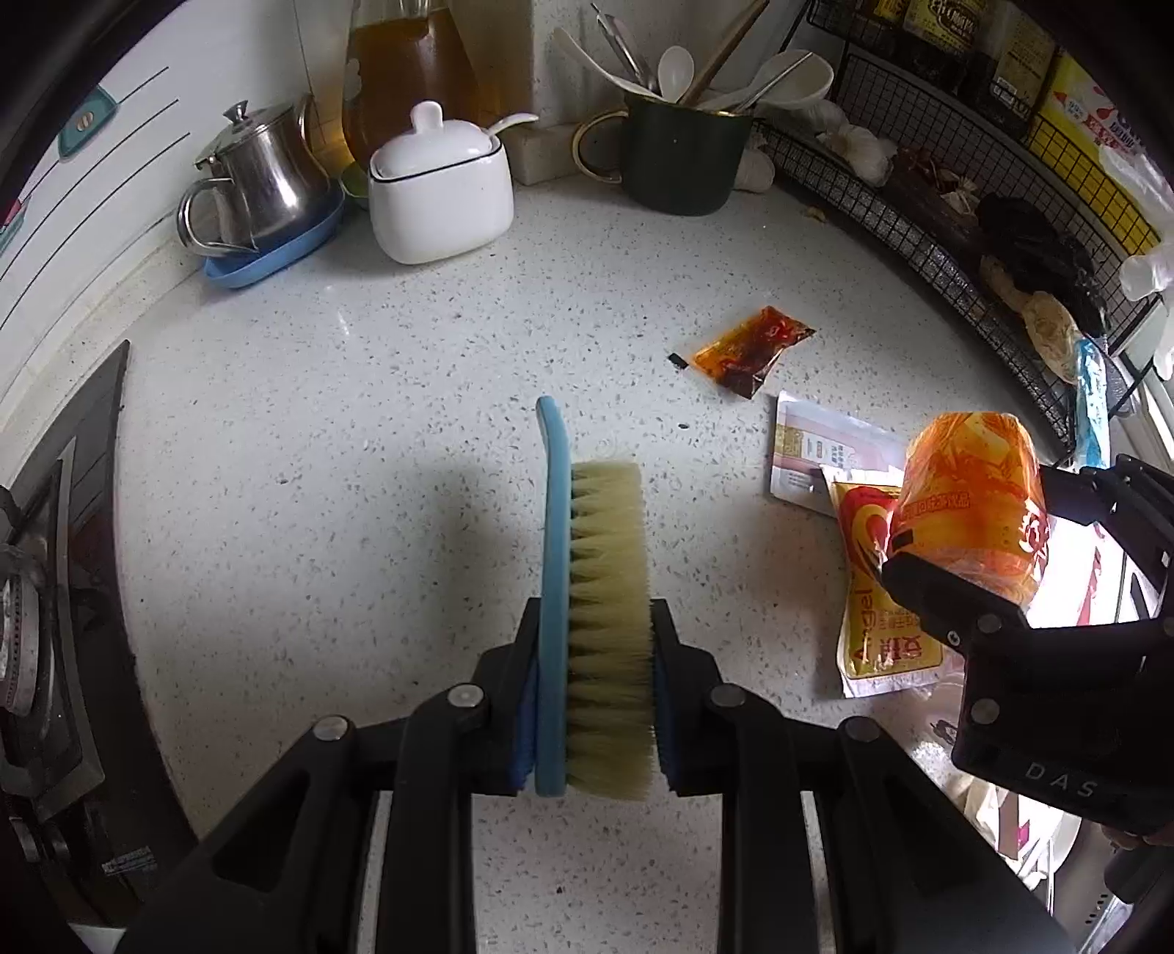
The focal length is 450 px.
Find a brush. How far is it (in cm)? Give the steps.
Pixel: (593, 617)
Endpoints: (542, 597), (649, 598)
Span in the image = √((649 - 542)² + (598 - 597)²) = 107 px
Real span ≈ 2.3 cm
Depth = focal length × real span / span in the image = 450 × 2.3 / 107 = 9.7 cm
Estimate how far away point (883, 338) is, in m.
0.227
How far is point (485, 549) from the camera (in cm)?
16.0
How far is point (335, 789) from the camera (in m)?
0.046
